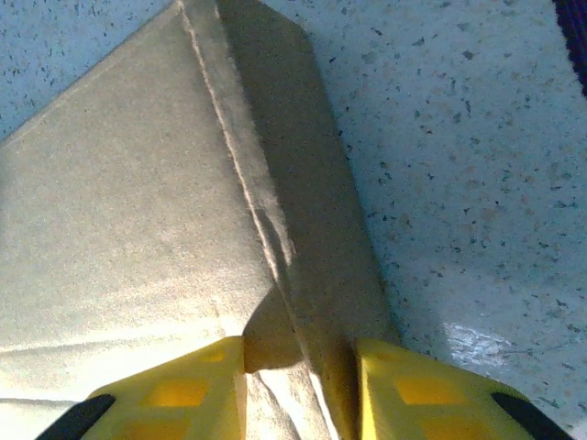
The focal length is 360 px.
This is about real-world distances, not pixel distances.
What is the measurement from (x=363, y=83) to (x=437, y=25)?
0.025 metres

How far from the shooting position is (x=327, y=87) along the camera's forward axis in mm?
117

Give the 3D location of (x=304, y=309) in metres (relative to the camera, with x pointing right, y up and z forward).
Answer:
(0.002, -0.019, 0.079)

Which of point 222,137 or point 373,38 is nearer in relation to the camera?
point 222,137

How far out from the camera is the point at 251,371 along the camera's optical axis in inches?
3.60

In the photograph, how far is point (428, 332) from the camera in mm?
123

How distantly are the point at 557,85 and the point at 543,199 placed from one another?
2.9 cm

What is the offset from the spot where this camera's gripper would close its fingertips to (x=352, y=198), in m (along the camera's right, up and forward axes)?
(0.017, 0.043, 0.022)

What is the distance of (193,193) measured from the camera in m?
0.087

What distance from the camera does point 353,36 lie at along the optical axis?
4.29 inches

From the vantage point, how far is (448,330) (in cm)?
11.9

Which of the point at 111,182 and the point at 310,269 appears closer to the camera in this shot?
the point at 310,269

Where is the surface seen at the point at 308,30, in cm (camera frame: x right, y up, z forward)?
(0.4, 6.2, 11.4)

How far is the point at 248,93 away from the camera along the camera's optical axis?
0.245 ft

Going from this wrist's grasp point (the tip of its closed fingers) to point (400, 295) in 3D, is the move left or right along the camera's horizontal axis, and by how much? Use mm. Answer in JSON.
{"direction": "right", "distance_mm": 35}

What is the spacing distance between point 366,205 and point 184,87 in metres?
0.069

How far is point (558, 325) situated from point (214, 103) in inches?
4.45

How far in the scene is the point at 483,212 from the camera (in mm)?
105

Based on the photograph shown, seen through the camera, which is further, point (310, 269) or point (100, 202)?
point (100, 202)

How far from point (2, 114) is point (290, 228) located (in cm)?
21.7

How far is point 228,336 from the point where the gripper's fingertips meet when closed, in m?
0.020

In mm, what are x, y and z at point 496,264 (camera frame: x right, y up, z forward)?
(61, -12, 107)

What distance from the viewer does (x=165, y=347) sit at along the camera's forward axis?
10.8 centimetres

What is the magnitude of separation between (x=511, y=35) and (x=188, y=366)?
11.2cm

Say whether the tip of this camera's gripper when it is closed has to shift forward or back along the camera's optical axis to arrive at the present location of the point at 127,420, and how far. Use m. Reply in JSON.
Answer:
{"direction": "back", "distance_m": 0.035}
